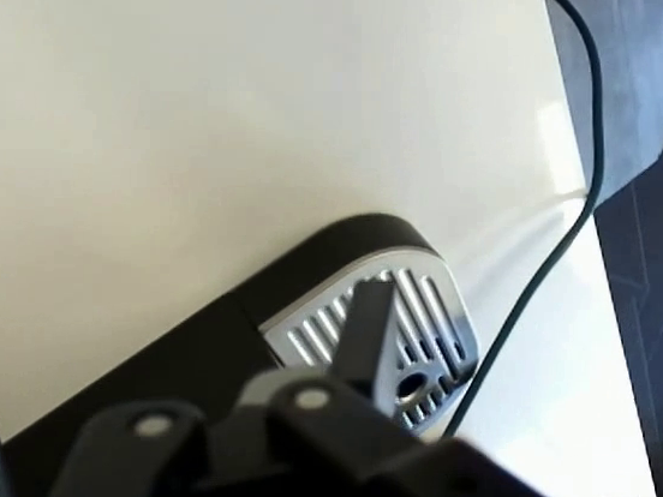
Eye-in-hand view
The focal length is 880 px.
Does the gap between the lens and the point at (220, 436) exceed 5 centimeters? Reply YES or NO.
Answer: YES
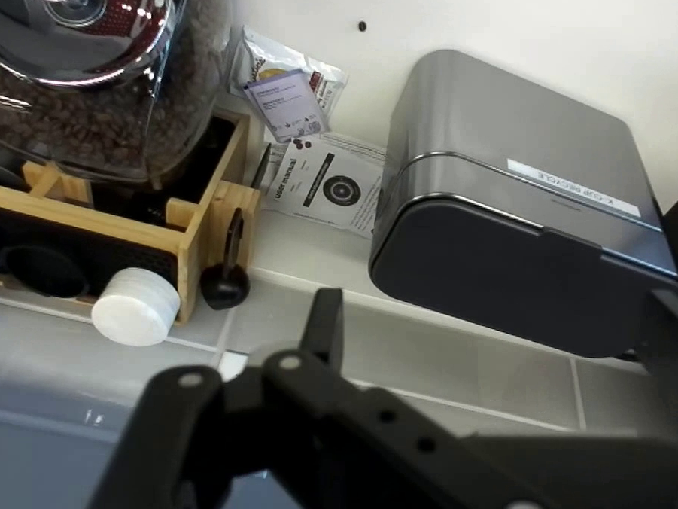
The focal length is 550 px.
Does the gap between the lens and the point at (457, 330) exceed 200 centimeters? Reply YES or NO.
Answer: NO
